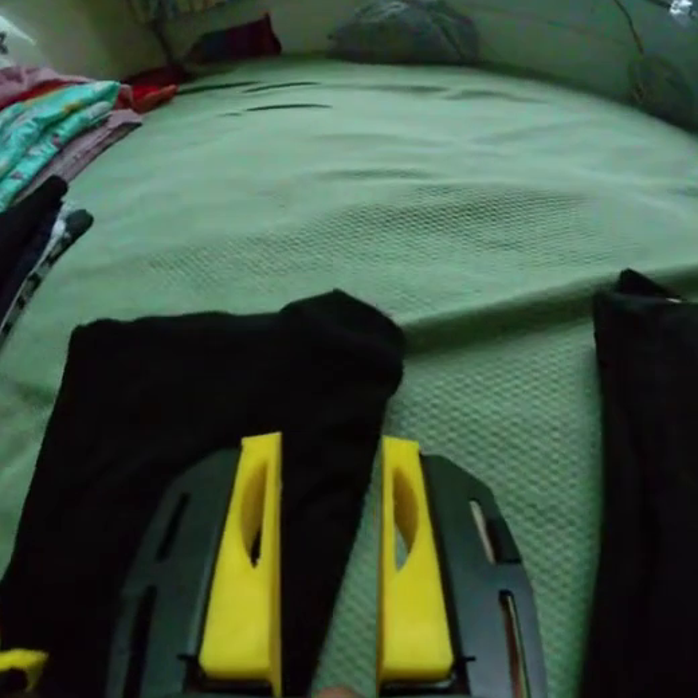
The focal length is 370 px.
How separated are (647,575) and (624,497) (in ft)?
0.158

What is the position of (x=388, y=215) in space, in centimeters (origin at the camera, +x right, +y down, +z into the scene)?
(4.1, -14.1, 39.2)

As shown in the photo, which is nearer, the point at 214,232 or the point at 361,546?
the point at 361,546

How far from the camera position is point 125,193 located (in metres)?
0.541

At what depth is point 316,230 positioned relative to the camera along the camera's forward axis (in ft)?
1.264

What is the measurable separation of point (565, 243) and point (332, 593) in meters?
0.388

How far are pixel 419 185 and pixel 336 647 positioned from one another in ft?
1.474

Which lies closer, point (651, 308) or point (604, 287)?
point (651, 308)

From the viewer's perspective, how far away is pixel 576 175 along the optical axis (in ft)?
1.539

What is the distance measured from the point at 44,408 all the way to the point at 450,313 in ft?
1.206

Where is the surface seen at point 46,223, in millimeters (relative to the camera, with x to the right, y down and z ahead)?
(-389, -195, 401)

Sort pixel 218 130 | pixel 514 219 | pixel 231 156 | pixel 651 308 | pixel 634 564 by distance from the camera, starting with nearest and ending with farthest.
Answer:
pixel 634 564 < pixel 651 308 < pixel 514 219 < pixel 231 156 < pixel 218 130

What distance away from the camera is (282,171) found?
0.488 metres

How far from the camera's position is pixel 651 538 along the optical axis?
0.462 feet

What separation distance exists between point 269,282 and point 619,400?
293 millimetres

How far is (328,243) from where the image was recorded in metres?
0.372

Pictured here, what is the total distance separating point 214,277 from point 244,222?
91 millimetres

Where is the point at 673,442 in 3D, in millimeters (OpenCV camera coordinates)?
(186, 39, 164)

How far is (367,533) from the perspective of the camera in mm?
197

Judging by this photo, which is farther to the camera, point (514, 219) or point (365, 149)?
point (365, 149)

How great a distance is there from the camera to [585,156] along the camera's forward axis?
21.27 inches

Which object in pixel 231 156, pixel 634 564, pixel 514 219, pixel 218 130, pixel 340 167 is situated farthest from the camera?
pixel 218 130

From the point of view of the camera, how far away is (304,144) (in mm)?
553
